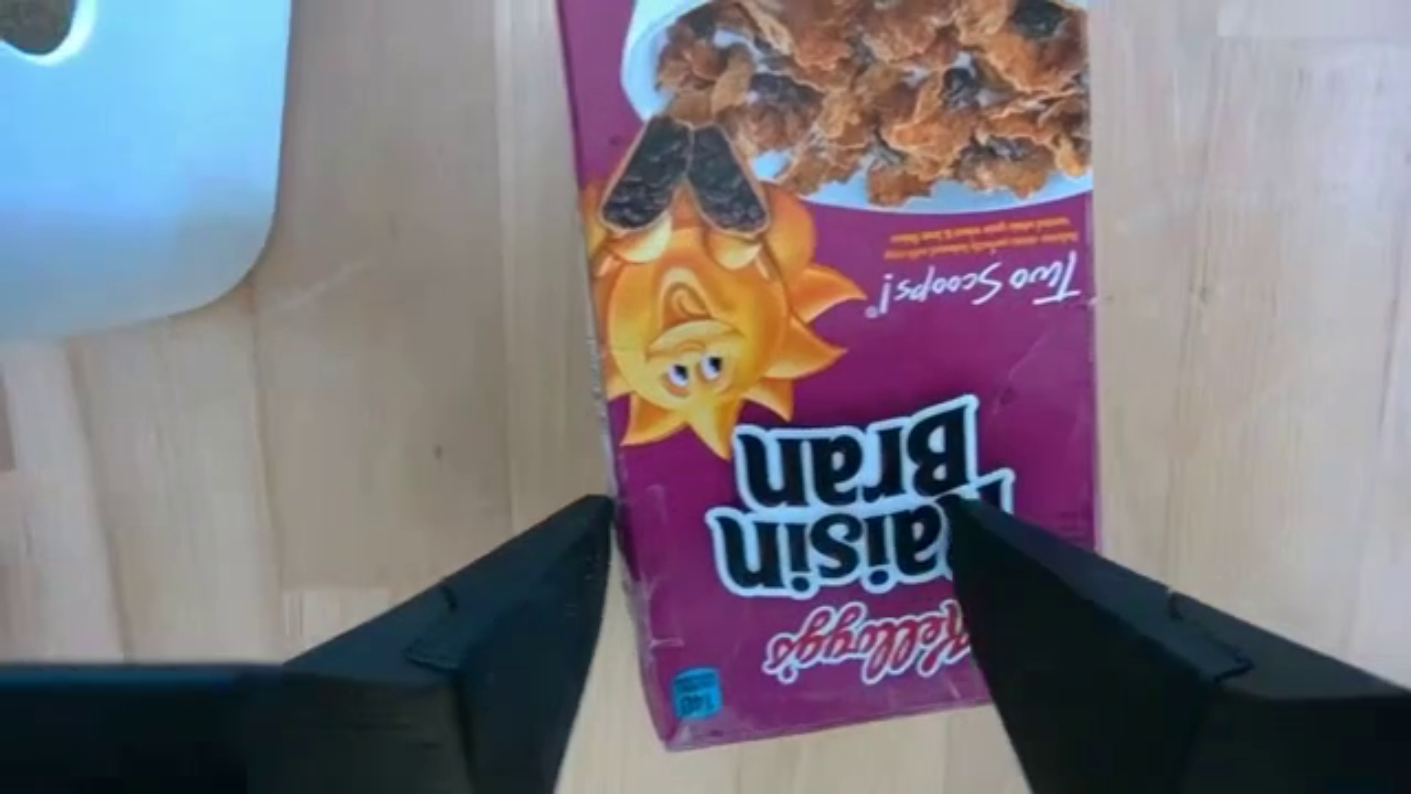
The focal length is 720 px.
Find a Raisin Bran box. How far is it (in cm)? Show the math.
Position in the image: (834, 175)
Opposite edges: (601, 375), (1093, 359)
Apparent span = √((1093 − 601)² + (375 − 359)²) = 492 px
Real span ≈ 6.9 cm
Depth = focal length × real span / apparent span = 720 × 6.9 / 492 = 10.1 cm
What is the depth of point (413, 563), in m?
0.145
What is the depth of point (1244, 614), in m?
0.160
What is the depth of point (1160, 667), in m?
0.061
